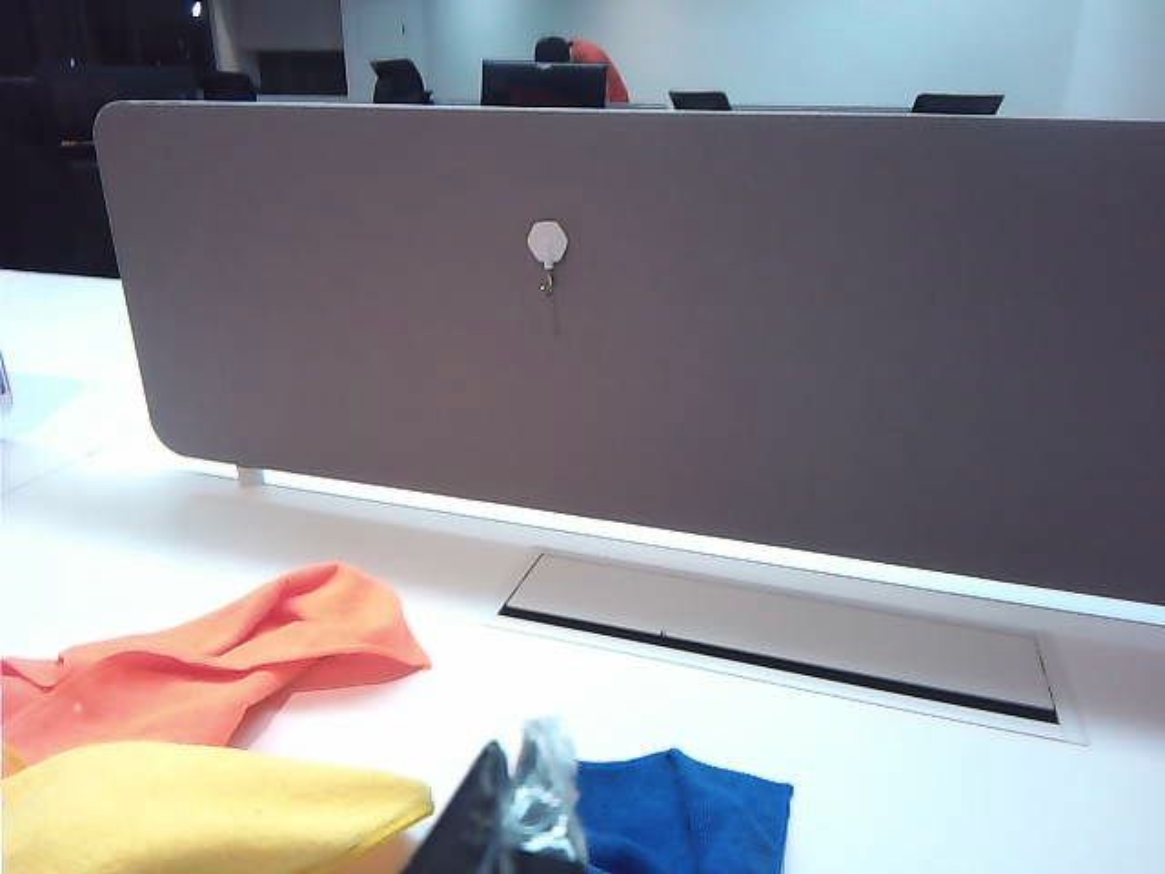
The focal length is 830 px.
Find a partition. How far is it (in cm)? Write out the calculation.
Pixel: (729, 345)
Edges: (627, 521), (635, 114)
Span in pixels = sqrt((635 - 627)**2 + (521 - 114)**2) = 407 px
Physical span ~ 31.9 cm
Depth = focal length * physical span / span in pixels = 830 * 31.9 / 407 = 65.1 cm
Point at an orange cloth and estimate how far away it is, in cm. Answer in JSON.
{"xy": [221, 663], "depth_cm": 51.3}
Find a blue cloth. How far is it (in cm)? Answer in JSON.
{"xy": [685, 809], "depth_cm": 43.3}
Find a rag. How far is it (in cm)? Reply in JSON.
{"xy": [202, 802], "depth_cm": 35.9}
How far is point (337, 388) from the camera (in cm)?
73.0
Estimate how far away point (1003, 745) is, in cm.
49.3
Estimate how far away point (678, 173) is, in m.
0.578
